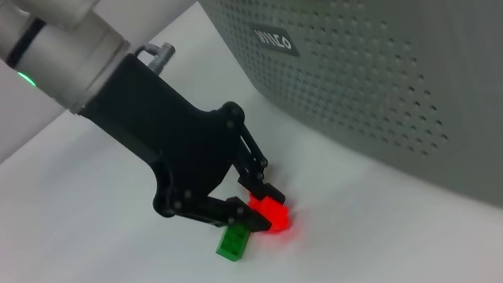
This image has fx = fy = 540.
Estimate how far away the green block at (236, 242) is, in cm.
38.9
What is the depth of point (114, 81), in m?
0.302
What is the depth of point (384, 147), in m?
0.351
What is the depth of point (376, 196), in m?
0.368
